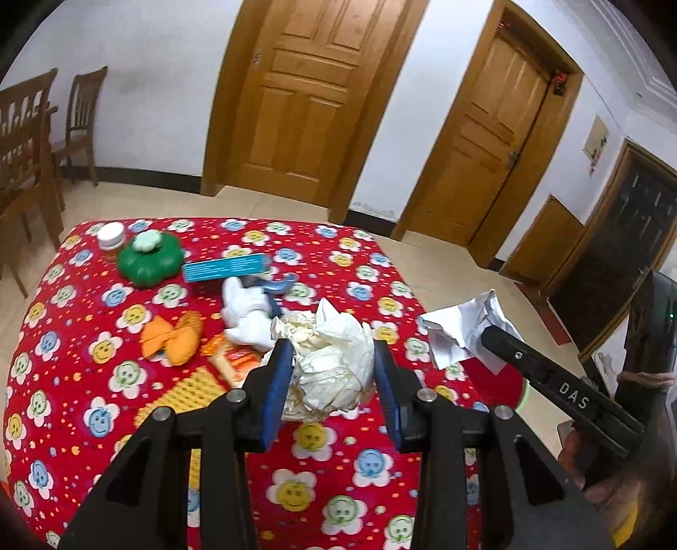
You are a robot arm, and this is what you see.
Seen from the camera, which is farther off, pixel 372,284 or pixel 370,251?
Pixel 370,251.
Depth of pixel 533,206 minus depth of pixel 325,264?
1208 mm.
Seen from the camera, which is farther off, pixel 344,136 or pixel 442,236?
Pixel 442,236.
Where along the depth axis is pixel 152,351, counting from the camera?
188 mm.
